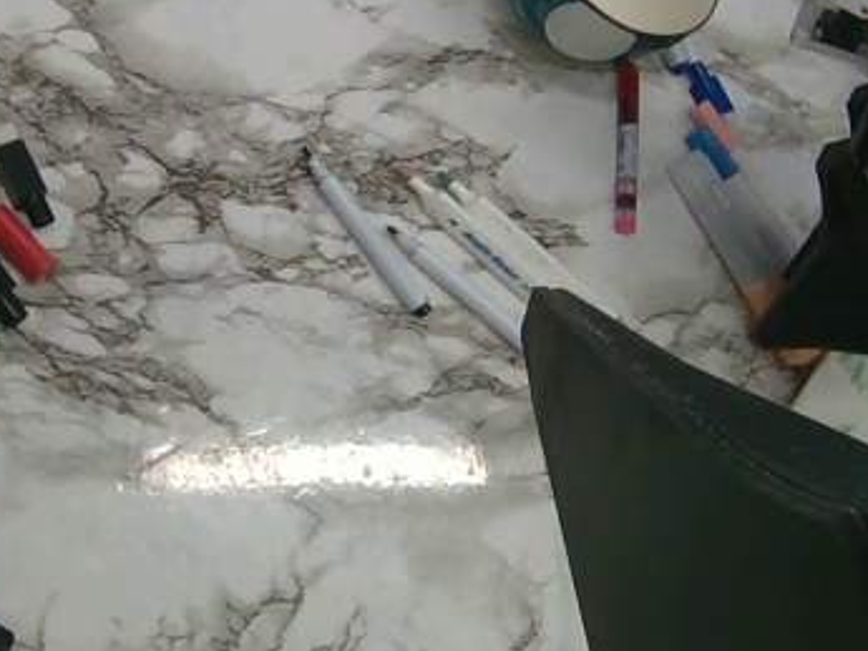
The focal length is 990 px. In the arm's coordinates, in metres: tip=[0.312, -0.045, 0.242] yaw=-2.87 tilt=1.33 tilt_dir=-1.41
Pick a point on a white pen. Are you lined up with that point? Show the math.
White pen: pixel (373, 242)
Spot straight below the gripper: (25, 494)
Error right in the picture ~ 0.134 m
Error up in the picture ~ 0.109 m
Picture right, in the arm's axes = (cos(yaw), sin(yaw)) = (cos(-2.87), sin(-2.87)) = (-0.963, -0.268)
Picture up, in the arm's axes = (-sin(yaw), cos(yaw)) = (0.268, -0.963)
Move = error right * picture right + error up * picture up = 0.134 * (-0.963, -0.268) + 0.109 * (0.268, -0.963) = (-0.100, -0.141) m
Target = tip + move = (0.312, -0.045) + (-0.100, -0.141) = (0.212, -0.186) m
Length of the move = sqrt((-0.100)**2 + (-0.141)**2) = 0.173 m
Lined up (within 0.02 m)? 0.173 >= 0.02, so no
